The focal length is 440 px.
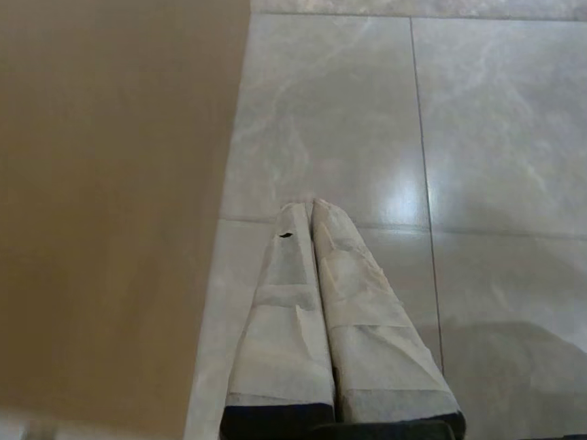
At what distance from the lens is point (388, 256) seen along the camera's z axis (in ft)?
2.67

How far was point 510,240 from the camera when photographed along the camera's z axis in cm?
83.1

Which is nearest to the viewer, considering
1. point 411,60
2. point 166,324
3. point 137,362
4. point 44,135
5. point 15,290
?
point 15,290

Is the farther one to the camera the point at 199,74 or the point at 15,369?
the point at 199,74

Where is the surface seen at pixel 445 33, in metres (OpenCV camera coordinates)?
(0.370, -0.454, 1.123)

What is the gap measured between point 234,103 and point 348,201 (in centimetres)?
32.8

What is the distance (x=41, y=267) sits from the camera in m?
0.28

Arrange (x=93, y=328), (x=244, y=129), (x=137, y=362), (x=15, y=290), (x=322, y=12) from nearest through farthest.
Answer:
(x=15, y=290)
(x=93, y=328)
(x=137, y=362)
(x=244, y=129)
(x=322, y=12)

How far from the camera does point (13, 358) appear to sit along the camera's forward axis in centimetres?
25.3

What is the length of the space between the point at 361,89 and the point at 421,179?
0.27 meters

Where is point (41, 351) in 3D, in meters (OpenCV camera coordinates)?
(-0.166, 0.087, 0.281)

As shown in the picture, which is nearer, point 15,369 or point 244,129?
point 15,369

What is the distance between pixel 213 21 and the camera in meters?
0.75

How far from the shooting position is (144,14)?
0.44 m

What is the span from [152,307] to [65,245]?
20.3 cm

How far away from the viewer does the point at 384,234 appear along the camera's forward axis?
2.746 ft

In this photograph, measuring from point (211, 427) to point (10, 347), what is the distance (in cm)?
48.4

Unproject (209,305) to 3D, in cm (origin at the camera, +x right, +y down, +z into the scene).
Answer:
(-14.6, 14.9, 76.1)

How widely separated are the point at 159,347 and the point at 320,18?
945mm

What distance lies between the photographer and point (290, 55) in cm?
108.4

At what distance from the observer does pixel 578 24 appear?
1136mm

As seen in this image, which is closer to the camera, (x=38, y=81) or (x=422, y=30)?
(x=38, y=81)

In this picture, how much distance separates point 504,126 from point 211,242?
66.4cm
